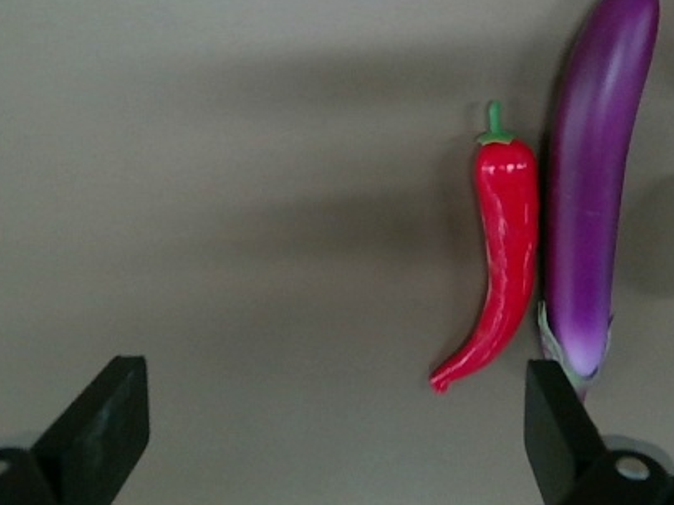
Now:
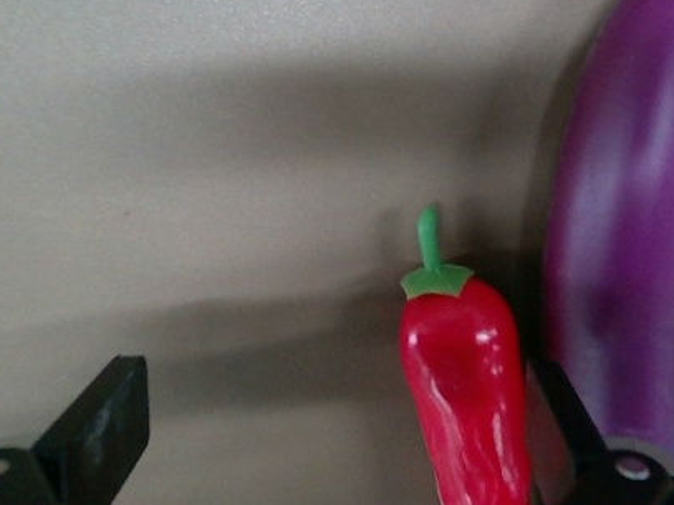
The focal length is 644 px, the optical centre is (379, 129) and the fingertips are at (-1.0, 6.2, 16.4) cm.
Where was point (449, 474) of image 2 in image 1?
[496, 239]
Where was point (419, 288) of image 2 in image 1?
[489, 140]
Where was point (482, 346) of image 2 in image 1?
[519, 172]
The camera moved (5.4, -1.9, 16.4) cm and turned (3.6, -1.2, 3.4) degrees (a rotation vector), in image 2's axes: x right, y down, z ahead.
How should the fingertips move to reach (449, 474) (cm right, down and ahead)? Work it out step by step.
In image 1: (496, 239)
Lens distortion: small
Corrected for the turn = (496, 239) rotated by (-3.6, 1.2, -3.4) degrees = (519, 274)
Disparity in y = 274 - 474 = -200 px
Pixels from centre = 274 - 129 = 145 px
Depth = (focal length * move down - pixels from centre * move ahead) / disparity = (644 * (-1.9) - 145 * 16.4) / (-200) = (-1223.6 - 2378) / (-200) = -3601.6 / (-200) = 18.0 cm
Right of the camera = (x - centre x) * depth / focal length = (449 - 379) * 18.0 / 644 = 2.0 cm
Down from the camera = (y - centre y) * depth / focal length = (474 - 129) * 18.0 / 644 = 9.6 cm
From the fingertips = (right, down, depth) - fingertips = (2.0, 9.6, 18.0) - (-1.0, 6.2, 16.4) = (3.0, 3.4, 1.6) cm
Between the fingers? no
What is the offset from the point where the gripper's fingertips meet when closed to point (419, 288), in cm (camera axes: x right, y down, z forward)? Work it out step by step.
In image 1: (489, 140)
Lens distortion: small
Corrected for the turn = (489, 140) rotated by (-3.6, 1.2, -3.4) degrees = (505, 174)
Disparity in y = 174 - 288 = -114 px
Pixels from centre = 174 - 129 = 45 px
Depth = (focal length * move down - pixels from centre * move ahead) / disparity = (644 * (-1.9) - 45 * 16.4) / (-114) = (-1223.6 - 738) / (-114) = -1961.6 / (-114) = 17.2 cm
Right of the camera = (x - centre x) * depth / focal length = (419 - 379) * 17.2 / 644 = 1.1 cm
Down from the camera = (y - centre y) * depth / focal length = (288 - 129) * 17.2 / 644 = 4.2 cm
From the fingertips = (right, down, depth) - fingertips = (1.1, 4.2, 17.2) - (-1.0, 6.2, 16.4) = (2.1, -2.0, 0.8) cm
Between the fingers? no
